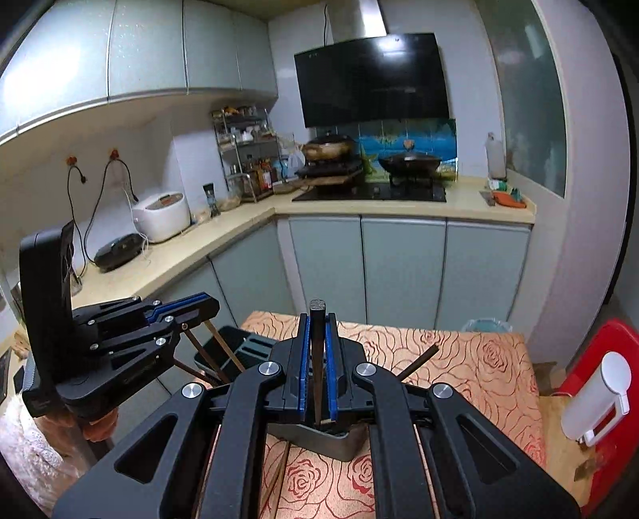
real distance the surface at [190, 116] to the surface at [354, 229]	1074 mm
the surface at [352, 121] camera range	1225 mm
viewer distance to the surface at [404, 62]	919 mm
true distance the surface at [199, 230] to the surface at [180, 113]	676 mm
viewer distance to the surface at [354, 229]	1063 mm
